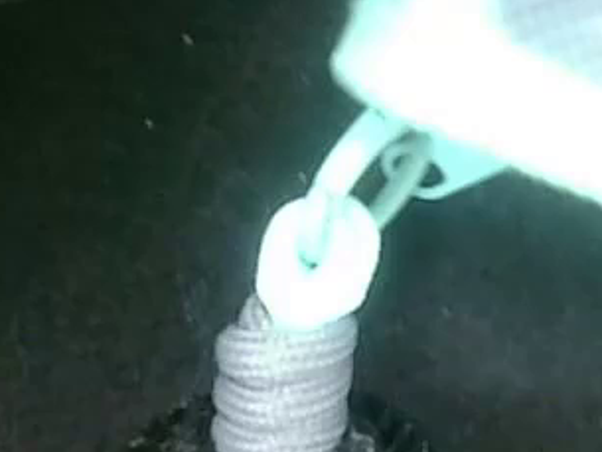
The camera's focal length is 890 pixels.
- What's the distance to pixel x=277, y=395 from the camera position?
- about 0.112 m
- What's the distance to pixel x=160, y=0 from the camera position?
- about 0.112 m
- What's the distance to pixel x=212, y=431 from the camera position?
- about 0.115 m
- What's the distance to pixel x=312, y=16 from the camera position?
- about 0.112 m
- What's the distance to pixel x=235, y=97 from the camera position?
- about 0.115 m
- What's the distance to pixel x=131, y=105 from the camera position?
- about 0.116 m
